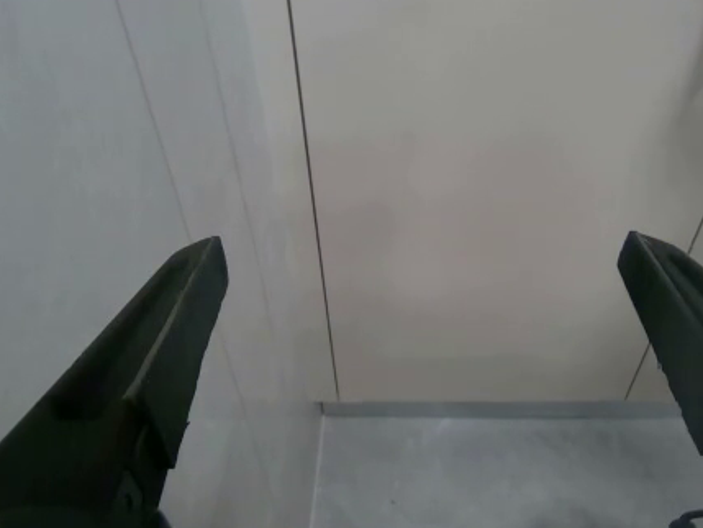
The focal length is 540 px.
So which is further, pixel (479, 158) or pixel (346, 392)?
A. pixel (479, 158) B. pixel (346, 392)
B
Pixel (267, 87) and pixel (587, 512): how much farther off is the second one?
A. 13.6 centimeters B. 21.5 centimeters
B
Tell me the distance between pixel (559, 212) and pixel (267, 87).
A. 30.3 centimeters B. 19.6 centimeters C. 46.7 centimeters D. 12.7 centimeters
A
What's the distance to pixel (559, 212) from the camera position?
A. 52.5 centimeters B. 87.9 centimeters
A
